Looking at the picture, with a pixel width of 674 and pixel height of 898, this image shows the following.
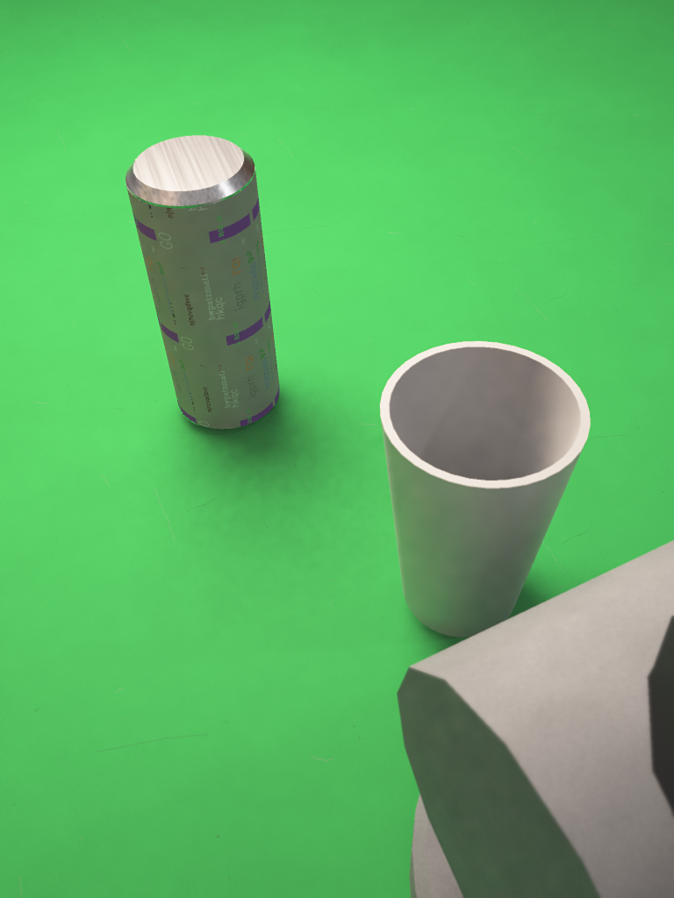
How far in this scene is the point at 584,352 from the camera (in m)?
0.456

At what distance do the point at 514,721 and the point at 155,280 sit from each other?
0.859ft

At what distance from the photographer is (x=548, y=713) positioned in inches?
6.36

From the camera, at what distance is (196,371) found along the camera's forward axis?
39.2cm

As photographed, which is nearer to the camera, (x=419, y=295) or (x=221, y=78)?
(x=419, y=295)

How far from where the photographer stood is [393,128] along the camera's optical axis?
25.00 inches

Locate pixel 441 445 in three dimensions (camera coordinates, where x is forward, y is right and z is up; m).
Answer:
(0.329, 0.041, 0.001)

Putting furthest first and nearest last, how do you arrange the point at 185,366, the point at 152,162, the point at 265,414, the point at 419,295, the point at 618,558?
the point at 419,295 > the point at 265,414 > the point at 185,366 > the point at 618,558 > the point at 152,162

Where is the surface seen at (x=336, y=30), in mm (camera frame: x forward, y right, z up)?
(765, 0, 382)

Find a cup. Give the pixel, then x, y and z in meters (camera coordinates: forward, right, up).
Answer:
(476, 437), at (0.328, 0.055, 0.005)

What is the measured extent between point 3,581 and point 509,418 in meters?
0.228

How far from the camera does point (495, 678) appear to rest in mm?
174

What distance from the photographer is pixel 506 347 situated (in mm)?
299

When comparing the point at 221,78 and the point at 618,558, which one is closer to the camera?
the point at 618,558

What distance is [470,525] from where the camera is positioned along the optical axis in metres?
0.274

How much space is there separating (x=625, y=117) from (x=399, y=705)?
1.842ft

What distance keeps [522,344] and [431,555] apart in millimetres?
202

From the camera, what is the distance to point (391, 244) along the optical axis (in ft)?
1.744
